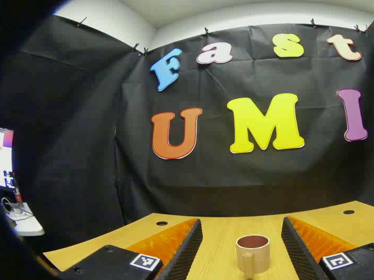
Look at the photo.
Of the cup at [252, 253] and pixel [316, 156], is the latter farther from the camera? (Y/N)
Answer:
Y
Does the camera see pixel [191, 128] from a shorter distance than pixel [252, 115]? (Y/N)
Answer:
N
whats closer to the camera pixel [132, 168] or pixel [207, 266]
Answer:
pixel [207, 266]
Estimate the distance from the camera to pixel [345, 178]. Answer in meters.
Answer:
Close to 0.469 m.
